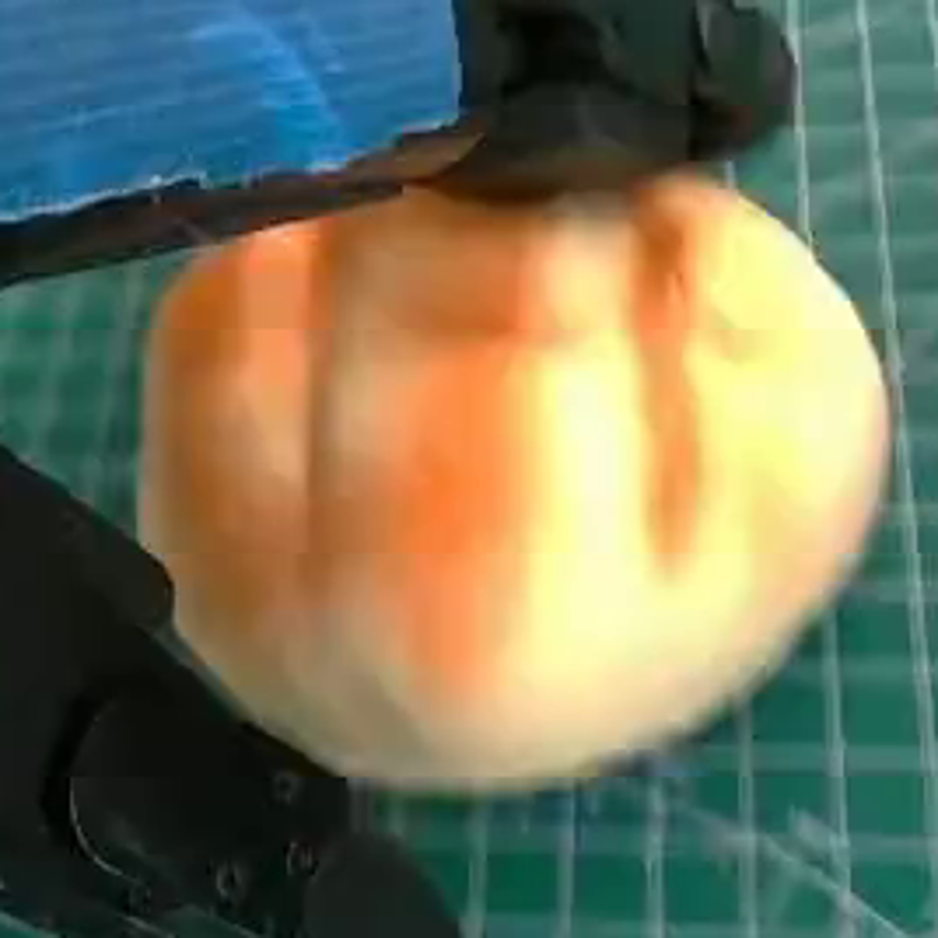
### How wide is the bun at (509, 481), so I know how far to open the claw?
76 millimeters

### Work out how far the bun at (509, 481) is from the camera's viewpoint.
124 millimeters

